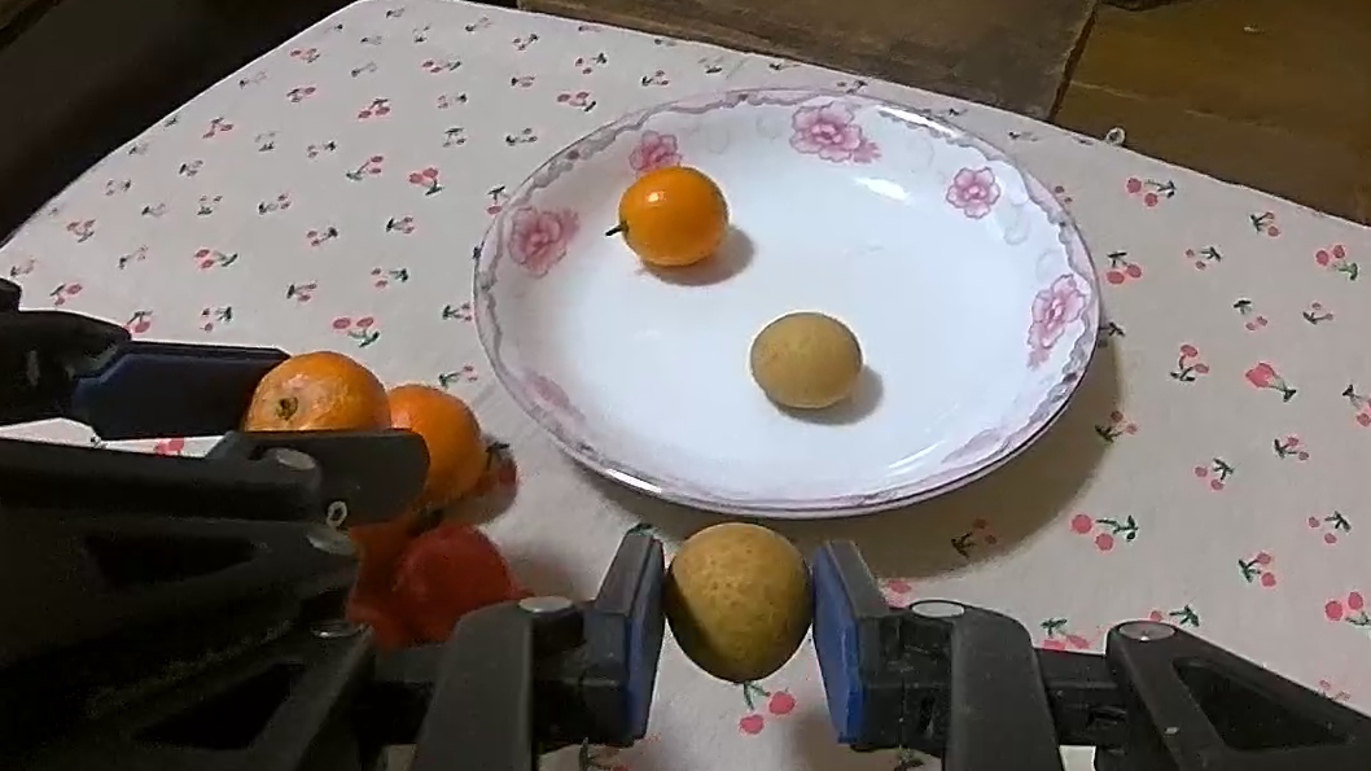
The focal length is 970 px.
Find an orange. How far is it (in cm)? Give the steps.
Pixel: (675, 217)
Edges: (636, 179), (711, 254)
Apparent size = sqrt((711 - 636)**2 + (254 - 179)**2) = 106 px
Physical size ~ 3.4 cm
Distance from the camera = focal length * physical size / apparent size = 970 * 3.4 / 106 = 31.1 cm
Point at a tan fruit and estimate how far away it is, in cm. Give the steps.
Pixel: (740, 579)
Edges: (737, 524), (737, 682)
Apparent size = 682 - 524 = 158 px
Physical size ~ 2.4 cm
Distance from the camera = focal length * physical size / apparent size = 970 * 2.4 / 158 = 14.7 cm
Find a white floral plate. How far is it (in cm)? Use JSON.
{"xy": [885, 217], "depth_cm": 33.4}
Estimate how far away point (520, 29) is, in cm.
45.4
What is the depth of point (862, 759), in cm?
21.1
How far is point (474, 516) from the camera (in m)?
0.260
